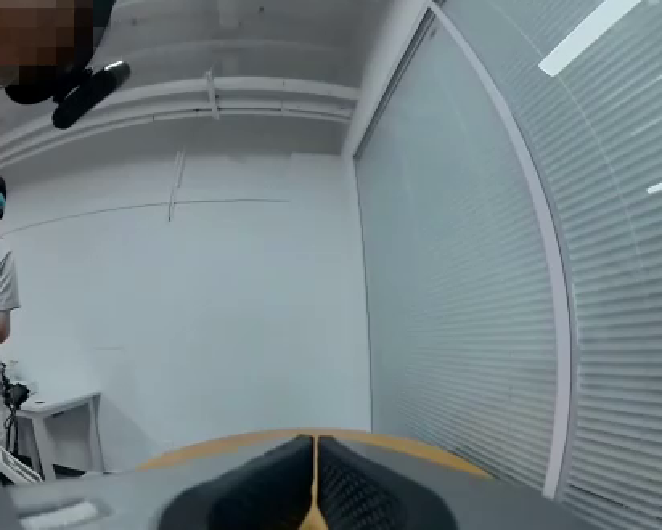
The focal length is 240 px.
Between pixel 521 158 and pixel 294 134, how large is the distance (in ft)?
6.823

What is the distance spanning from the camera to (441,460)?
0.542m

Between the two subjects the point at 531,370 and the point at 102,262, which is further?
the point at 102,262

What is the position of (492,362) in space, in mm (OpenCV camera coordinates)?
(456, 250, 573)

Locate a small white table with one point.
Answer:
(66, 411)

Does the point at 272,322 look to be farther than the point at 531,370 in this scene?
Yes

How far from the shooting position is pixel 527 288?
1.671 feet

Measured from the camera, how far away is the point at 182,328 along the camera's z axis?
4.792ft

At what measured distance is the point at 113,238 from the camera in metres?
1.546

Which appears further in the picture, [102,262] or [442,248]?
[102,262]

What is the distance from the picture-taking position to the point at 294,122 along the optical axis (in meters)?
2.260

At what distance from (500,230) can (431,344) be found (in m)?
0.478

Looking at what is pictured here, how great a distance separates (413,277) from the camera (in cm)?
102.9

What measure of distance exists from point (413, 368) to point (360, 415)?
2.176 feet

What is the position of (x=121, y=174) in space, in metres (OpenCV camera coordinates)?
(-1.819, -0.902, 1.734)

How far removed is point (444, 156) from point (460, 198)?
201 mm

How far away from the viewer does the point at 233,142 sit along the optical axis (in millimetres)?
2051

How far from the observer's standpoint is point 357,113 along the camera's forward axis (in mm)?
1789
